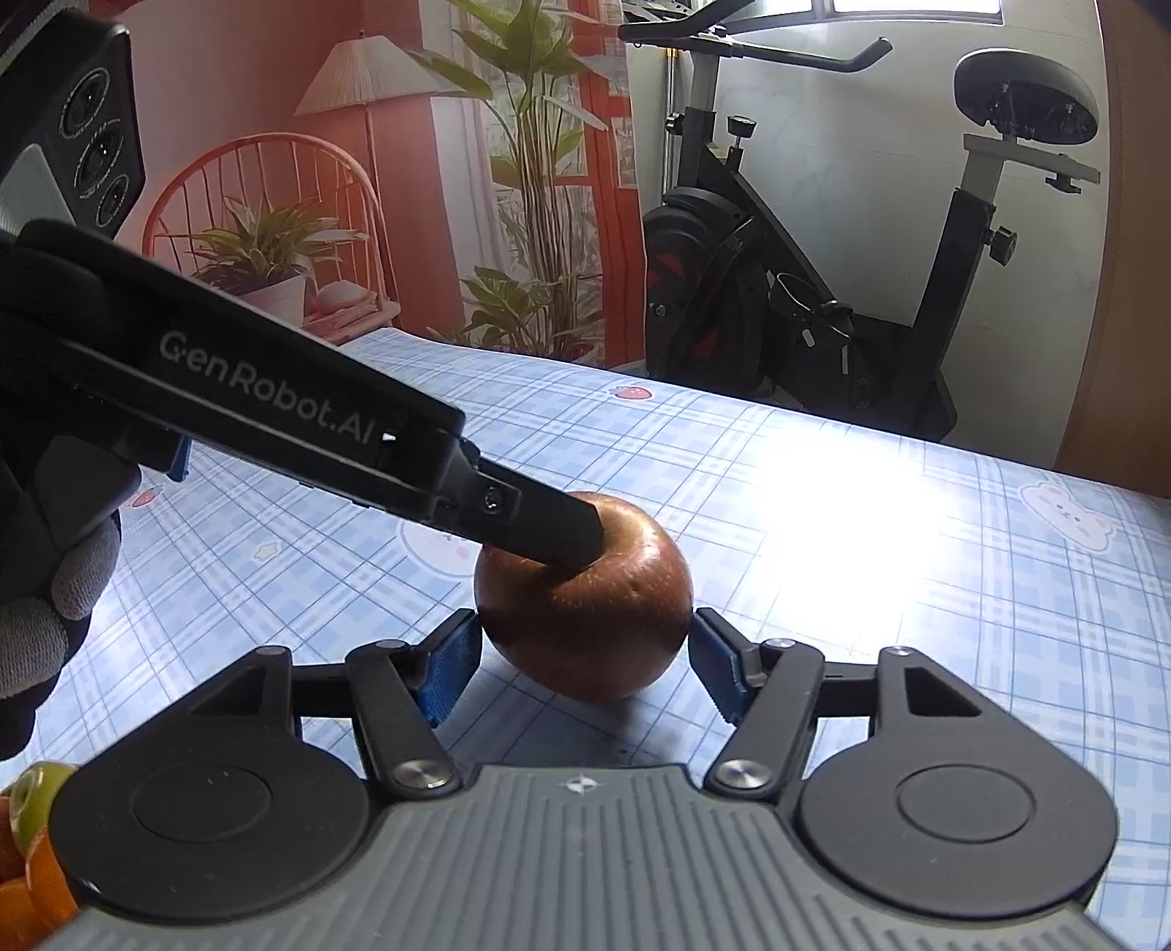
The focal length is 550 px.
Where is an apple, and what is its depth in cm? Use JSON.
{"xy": [586, 622], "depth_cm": 12.1}
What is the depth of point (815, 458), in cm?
27.9
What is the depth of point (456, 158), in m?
0.780
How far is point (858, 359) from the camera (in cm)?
76.0
